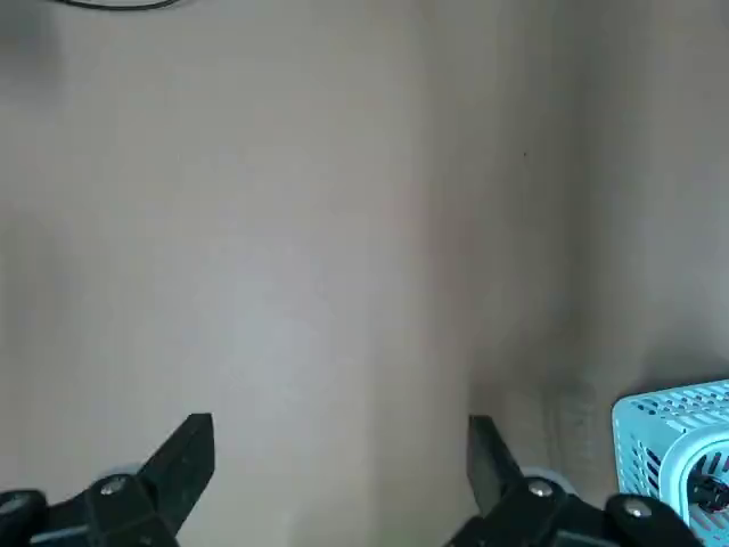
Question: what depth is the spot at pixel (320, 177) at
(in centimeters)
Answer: About 60.3 cm.

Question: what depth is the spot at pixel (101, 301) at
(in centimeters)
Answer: About 62.4 cm.

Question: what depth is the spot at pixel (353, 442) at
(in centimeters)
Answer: About 65.6 cm.

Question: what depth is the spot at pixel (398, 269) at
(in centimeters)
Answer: About 62.1 cm.

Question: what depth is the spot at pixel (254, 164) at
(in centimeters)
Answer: About 60.0 cm.

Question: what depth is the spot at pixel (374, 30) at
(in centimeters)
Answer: About 57.9 cm.

